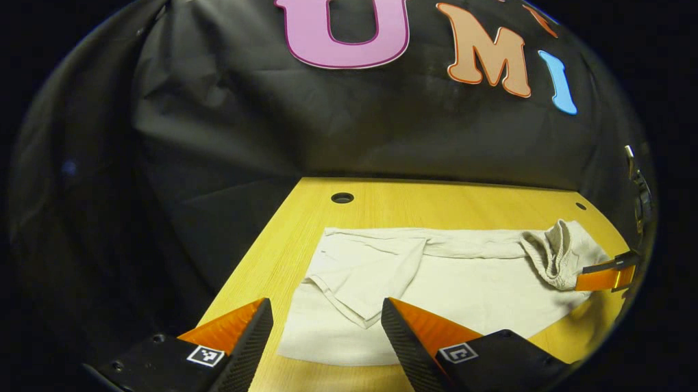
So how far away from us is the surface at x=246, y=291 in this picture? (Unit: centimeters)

24 centimeters.

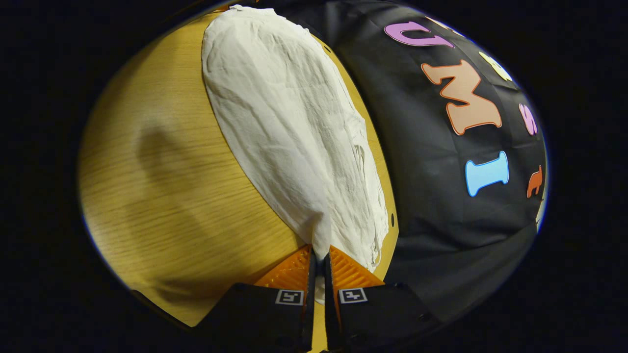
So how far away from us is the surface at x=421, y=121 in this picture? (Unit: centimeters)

49 centimeters.

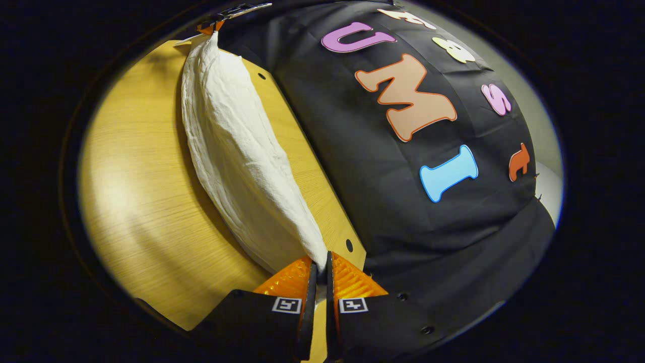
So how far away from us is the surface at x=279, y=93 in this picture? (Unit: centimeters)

62 centimeters.

